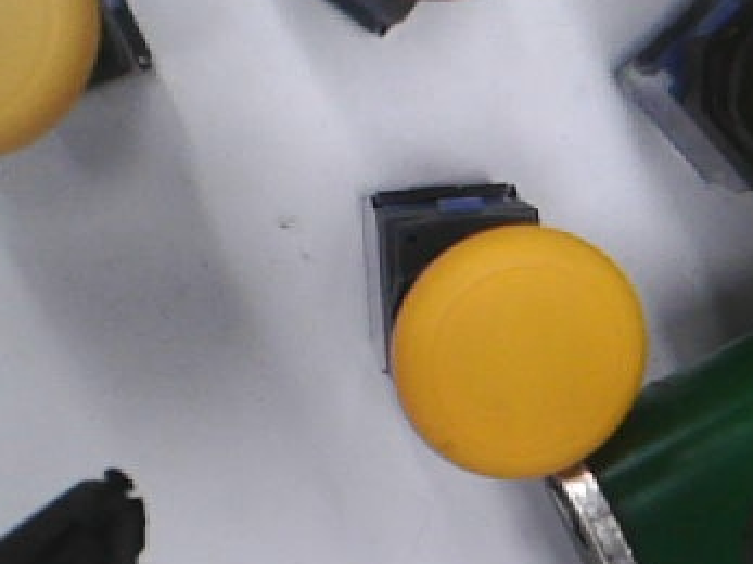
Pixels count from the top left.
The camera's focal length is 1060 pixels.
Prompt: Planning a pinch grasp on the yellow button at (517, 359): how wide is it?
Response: 0.038m

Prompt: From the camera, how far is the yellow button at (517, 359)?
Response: 0.153m

